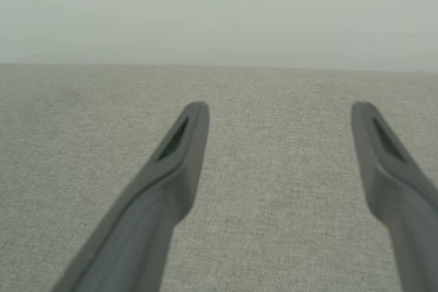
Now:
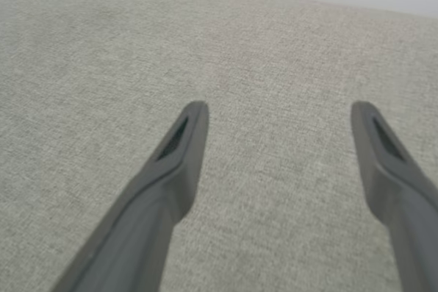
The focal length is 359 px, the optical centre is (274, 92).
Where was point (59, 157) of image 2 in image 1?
[70, 181]
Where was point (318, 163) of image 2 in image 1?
[225, 157]
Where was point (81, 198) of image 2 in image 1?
[91, 198]
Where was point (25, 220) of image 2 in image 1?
[59, 215]
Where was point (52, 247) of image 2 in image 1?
[81, 223]
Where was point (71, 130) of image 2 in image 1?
[73, 166]
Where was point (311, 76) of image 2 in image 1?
[220, 114]
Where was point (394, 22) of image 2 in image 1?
[273, 74]
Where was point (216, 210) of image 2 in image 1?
hidden
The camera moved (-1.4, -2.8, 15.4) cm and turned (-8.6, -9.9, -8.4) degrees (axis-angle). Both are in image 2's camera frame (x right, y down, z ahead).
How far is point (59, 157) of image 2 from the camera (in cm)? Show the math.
Same point in image 1: (70, 181)
Lens distortion: small
Without the rotation = (70, 181) rotated by (8.6, 9.9, 8.4) degrees = (142, 98)
Parallax in x = 142 - 59 = 83 px
Pixels from centre = 142 - 274 = -132 px
Depth = (focal length * move right - pixels from centre * move ahead) / parallax = (359 * (-1.4) - (-132) * 15.4) / 83 = (-502.6 - (-2032.8)) / 83 = 1530.2 / 83 = 18.4 cm
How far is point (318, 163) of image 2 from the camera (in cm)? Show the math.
Same point in image 1: (225, 157)
Lens distortion: small
Without the rotation = (225, 157) rotated by (8.6, 9.9, 8.4) degrees = (283, 99)
Parallax in y = 99 - 163 = -64 px
Pixels from centre = 99 - 92 = 7 px
Depth = (focal length * move down - pixels from centre * move ahead) / parallax = (359 * (-2.8) - 7 * 15.4) / (-64) = (-1005.2 - 107.8) / (-64) = -1113 / (-64) = 17.4 cm
